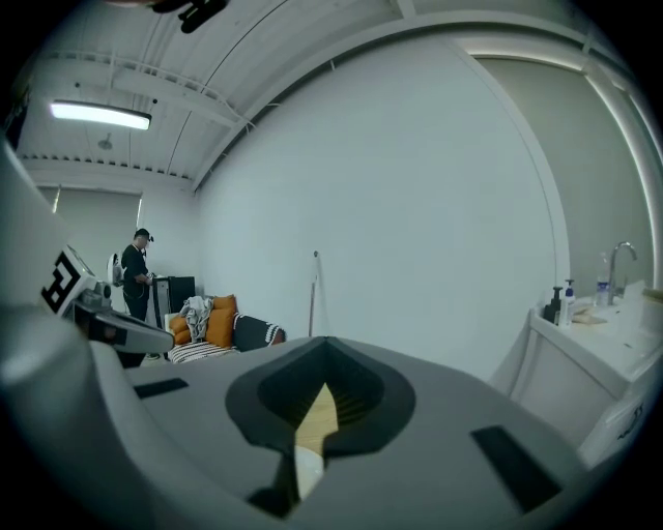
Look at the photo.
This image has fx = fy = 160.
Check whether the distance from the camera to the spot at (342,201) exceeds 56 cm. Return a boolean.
True
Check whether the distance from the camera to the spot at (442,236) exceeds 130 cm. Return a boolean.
False
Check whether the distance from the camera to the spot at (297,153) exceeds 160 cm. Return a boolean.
False
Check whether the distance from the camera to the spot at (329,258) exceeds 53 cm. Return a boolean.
True
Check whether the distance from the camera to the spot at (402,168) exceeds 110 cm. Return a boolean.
False
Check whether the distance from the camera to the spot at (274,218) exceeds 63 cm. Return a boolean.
True
